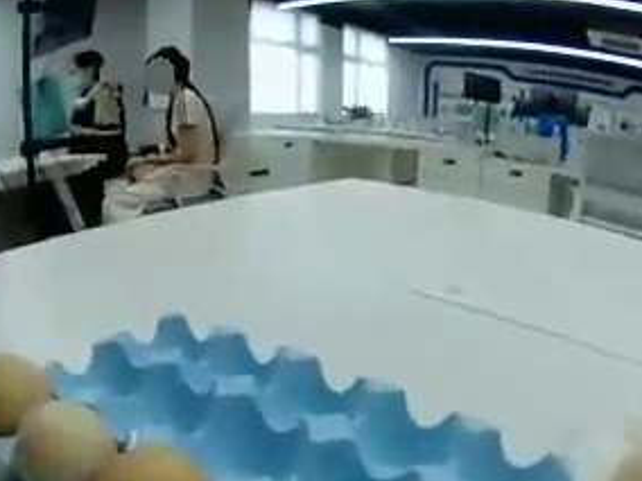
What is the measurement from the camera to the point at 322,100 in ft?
20.075

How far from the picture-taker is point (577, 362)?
1.019 ft

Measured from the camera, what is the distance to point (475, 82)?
518.2 cm

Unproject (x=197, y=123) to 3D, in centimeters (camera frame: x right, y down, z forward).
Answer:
(-59.0, -59.5, 224.6)

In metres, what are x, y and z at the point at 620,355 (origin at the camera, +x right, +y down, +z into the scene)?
(0.245, 0.081, 0.321)

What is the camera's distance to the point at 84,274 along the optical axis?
443 mm

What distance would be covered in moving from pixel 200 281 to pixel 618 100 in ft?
24.208

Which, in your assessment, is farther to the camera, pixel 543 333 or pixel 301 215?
pixel 301 215

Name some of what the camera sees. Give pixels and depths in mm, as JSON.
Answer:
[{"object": "blue egg tray", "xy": [331, 450], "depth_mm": 164}]

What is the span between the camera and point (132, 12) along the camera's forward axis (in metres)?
4.392

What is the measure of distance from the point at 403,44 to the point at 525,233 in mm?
6228

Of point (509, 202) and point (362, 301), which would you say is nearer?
point (362, 301)

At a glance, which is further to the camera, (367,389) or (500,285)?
(500,285)

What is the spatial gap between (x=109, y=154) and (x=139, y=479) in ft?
8.098

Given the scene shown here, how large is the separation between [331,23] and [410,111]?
161.9 centimetres

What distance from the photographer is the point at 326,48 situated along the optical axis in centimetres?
598.6

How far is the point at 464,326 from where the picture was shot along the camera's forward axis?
1.188ft

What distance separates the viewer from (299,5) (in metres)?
5.421
